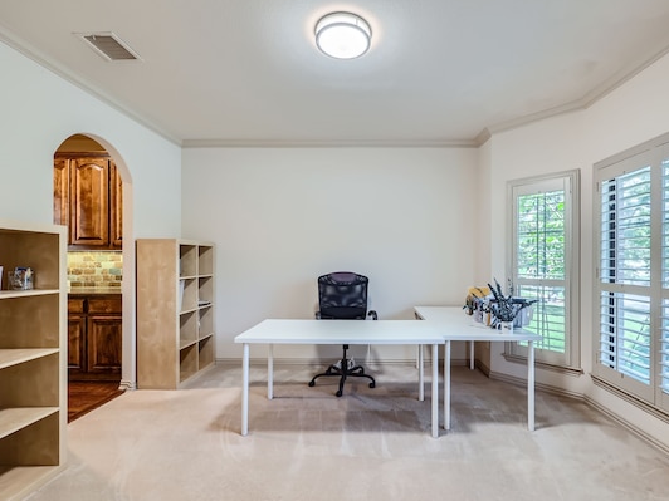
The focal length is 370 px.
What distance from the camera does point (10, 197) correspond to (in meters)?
2.51

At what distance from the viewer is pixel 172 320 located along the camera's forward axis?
3.69 metres

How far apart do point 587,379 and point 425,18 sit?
124 inches

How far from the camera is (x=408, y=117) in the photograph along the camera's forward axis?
3.65 meters

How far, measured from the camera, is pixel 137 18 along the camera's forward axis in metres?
2.27

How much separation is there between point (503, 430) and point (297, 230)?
2987 millimetres

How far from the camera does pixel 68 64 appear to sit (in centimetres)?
285

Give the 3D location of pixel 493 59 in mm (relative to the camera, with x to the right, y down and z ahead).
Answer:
(1138, -1361, 2549)

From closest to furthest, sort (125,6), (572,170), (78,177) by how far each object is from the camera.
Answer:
1. (125,6)
2. (572,170)
3. (78,177)

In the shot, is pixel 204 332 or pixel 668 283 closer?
pixel 668 283

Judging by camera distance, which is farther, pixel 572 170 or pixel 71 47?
pixel 572 170

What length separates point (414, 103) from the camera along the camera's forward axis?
3.32 m

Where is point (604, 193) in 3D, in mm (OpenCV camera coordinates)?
(2218, -464, 2850)

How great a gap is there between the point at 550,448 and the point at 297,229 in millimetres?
3282

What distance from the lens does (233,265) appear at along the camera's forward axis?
14.9 feet

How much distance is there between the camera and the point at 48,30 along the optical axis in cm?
243

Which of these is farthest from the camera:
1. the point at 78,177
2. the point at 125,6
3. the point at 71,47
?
the point at 78,177

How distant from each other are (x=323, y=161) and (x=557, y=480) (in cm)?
374

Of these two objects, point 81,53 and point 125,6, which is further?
point 81,53

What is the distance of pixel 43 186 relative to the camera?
108 inches

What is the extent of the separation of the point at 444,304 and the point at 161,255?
3.13m

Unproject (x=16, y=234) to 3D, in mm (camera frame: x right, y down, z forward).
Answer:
(-1917, -96, 2379)

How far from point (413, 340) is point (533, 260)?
176 centimetres
